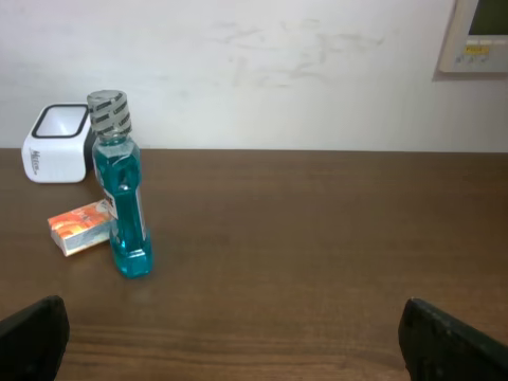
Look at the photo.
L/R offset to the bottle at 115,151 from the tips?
Maybe 3.8 inches left.
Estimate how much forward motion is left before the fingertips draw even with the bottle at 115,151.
The bottle at 115,151: 7.6 inches.
